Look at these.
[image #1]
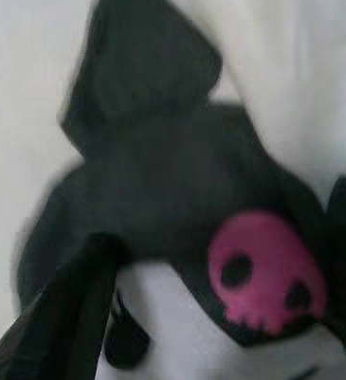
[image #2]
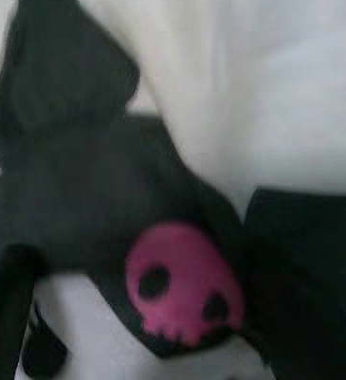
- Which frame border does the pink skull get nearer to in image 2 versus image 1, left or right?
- left
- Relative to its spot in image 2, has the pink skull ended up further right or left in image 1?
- right
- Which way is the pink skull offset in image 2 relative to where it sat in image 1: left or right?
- left
